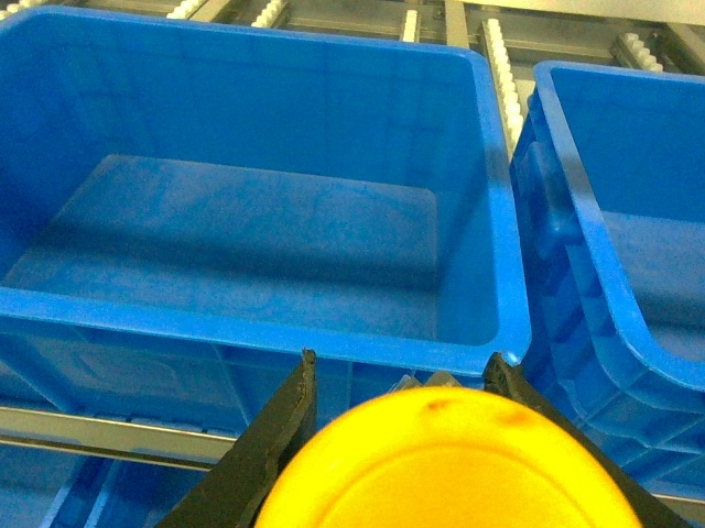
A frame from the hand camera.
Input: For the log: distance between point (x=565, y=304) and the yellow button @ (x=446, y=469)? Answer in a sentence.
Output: The yellow button @ (x=446, y=469) lies at a distance from point (x=565, y=304) of about 0.256 metres.
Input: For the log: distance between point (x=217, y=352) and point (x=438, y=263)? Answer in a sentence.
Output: Point (x=438, y=263) lies at a distance from point (x=217, y=352) of about 0.269 metres.
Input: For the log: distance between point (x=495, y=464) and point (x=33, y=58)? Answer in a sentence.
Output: Point (x=33, y=58) lies at a distance from point (x=495, y=464) of about 0.521 metres.
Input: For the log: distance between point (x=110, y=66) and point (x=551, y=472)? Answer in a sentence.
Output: Point (x=551, y=472) lies at a distance from point (x=110, y=66) of about 0.523 metres.
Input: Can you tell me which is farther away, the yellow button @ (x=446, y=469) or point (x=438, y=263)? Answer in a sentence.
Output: Comparing how far the yellow button @ (x=446, y=469) and point (x=438, y=263) are from the camera, the farther is point (x=438, y=263).
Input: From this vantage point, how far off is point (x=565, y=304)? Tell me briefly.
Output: The image puts point (x=565, y=304) at a depth of 0.288 metres.
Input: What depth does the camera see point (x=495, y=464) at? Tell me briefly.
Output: The z-distance from the camera to point (x=495, y=464) is 0.081 metres.
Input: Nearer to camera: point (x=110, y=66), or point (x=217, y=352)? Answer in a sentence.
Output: Measured from the camera, the closer of point (x=110, y=66) and point (x=217, y=352) is point (x=217, y=352).
